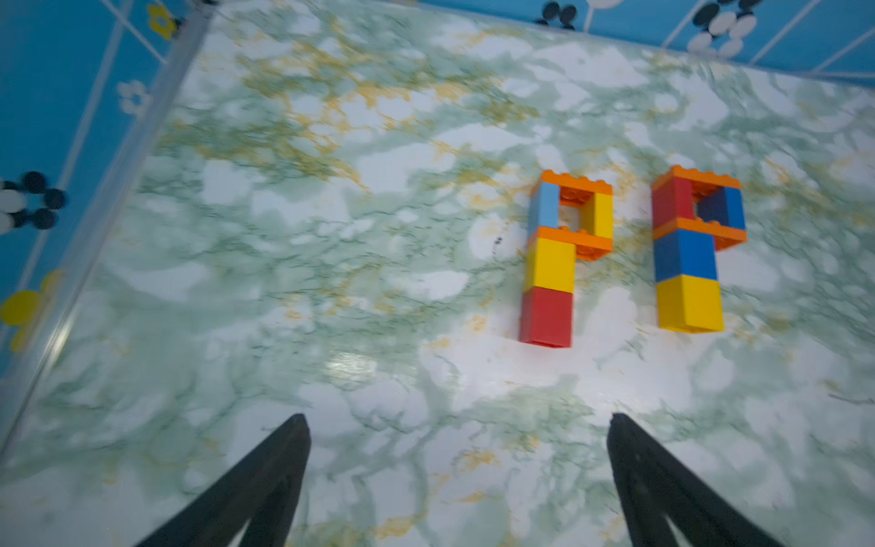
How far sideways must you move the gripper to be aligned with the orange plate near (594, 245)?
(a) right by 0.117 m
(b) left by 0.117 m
a

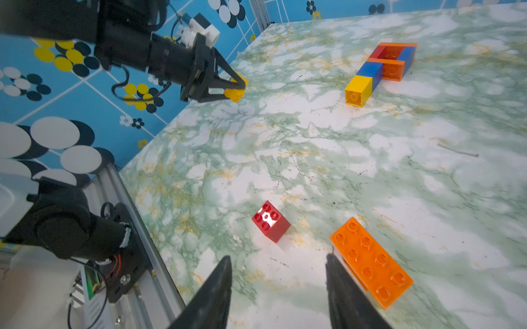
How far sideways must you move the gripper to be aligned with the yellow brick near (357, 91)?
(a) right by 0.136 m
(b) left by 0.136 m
a

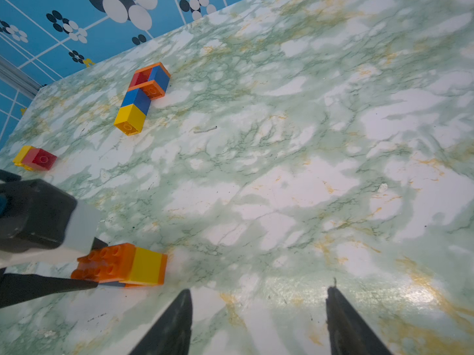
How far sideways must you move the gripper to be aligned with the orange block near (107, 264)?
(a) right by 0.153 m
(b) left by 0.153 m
b

